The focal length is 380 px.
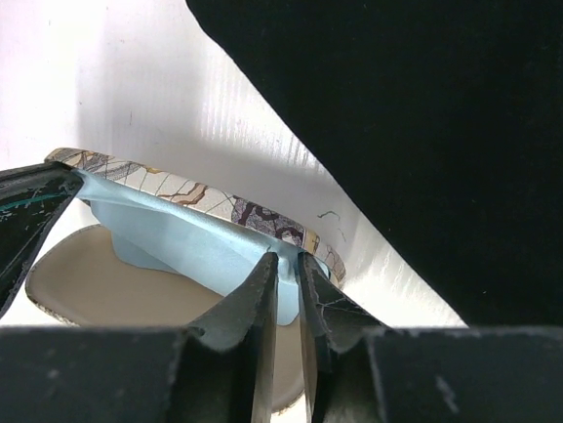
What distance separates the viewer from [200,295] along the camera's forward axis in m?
0.20

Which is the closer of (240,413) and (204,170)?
(240,413)

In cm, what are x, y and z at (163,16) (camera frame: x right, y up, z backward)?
(-5.7, 9.4, -18.5)

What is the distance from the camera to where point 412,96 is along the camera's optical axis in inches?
5.10

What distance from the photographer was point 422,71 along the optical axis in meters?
0.13

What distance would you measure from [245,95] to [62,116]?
129 millimetres

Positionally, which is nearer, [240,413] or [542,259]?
[240,413]

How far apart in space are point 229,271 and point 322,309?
0.362ft

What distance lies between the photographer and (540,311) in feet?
0.43

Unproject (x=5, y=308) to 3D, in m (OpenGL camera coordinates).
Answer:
(-0.129, -0.045, -0.179)

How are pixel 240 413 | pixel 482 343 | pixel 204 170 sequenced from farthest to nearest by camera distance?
pixel 204 170, pixel 240 413, pixel 482 343

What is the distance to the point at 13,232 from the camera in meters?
0.17

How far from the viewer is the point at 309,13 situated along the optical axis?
0.433 feet

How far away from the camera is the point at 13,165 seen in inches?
10.63

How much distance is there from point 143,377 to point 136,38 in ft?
0.66

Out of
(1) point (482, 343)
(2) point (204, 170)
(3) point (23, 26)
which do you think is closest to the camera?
(1) point (482, 343)

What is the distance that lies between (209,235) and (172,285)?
0.132 feet

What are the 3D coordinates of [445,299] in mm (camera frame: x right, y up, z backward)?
(67, -36, -153)

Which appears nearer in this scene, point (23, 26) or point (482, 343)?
point (482, 343)

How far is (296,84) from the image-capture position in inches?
5.64

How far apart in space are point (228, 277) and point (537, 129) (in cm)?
14.6

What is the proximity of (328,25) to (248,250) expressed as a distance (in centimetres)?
9.5

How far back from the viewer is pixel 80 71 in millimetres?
218
